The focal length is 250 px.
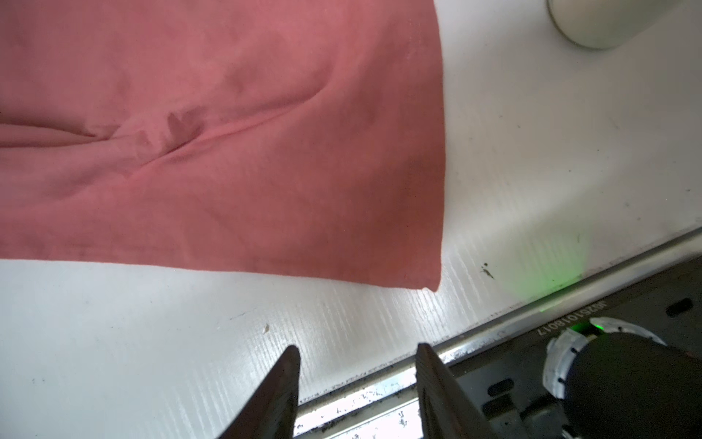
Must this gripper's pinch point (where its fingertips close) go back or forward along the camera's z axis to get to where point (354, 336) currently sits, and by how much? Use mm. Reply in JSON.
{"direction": "forward", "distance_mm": 59}

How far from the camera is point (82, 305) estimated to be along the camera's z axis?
6.20 inches

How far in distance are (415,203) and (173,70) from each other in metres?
0.175

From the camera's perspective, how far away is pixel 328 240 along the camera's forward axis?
155 mm

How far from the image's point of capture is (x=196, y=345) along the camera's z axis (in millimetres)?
155

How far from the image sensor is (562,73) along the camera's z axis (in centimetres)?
15.3

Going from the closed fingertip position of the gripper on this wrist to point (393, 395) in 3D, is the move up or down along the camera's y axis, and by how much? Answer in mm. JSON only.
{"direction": "down", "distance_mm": 55}

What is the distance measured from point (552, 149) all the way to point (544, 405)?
14.6 centimetres

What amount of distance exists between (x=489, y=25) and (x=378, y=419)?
0.791 ft

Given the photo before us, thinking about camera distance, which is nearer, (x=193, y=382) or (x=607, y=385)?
(x=607, y=385)

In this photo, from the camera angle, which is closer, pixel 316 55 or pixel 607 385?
pixel 607 385

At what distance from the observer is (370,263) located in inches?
6.06

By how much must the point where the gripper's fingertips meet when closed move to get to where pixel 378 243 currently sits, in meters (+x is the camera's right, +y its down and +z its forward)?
(0.013, -0.033, 0.060)

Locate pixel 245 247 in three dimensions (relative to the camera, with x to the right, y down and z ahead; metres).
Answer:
(-0.072, 0.020, 0.155)

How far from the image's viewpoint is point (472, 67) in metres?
0.155

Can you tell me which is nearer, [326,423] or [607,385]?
[607,385]

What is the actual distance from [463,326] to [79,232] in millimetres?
250

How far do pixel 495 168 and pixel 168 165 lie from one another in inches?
8.15

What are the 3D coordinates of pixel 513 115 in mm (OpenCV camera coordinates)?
(97, -58, 154)

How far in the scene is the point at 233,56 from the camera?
15.7 centimetres

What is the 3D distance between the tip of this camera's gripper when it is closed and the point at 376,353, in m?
0.067

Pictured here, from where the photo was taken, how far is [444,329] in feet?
0.499

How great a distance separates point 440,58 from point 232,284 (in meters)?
0.188

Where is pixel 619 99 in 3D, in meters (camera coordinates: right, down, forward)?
(0.161, -0.067, 0.152)

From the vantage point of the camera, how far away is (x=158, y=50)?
0.519 feet
